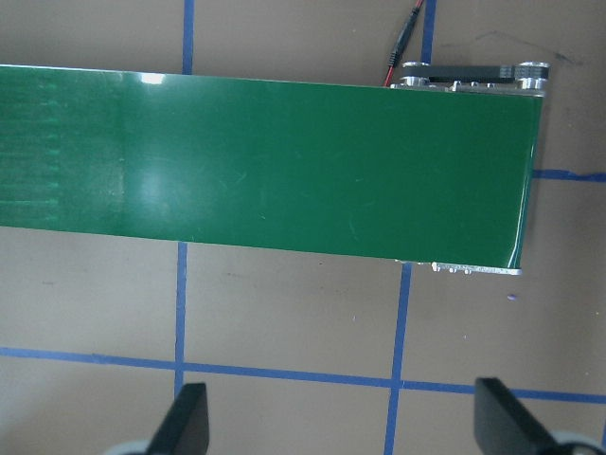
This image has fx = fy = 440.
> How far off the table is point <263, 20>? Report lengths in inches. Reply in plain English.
Measured up from the table, point <263, 20> is at 0 in.
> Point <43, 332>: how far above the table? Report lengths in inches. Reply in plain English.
Point <43, 332> is 0 in above the table.
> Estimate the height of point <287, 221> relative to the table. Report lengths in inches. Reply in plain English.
Measured up from the table, point <287, 221> is at 3 in.
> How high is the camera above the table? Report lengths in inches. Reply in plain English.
The camera is 18 in above the table.
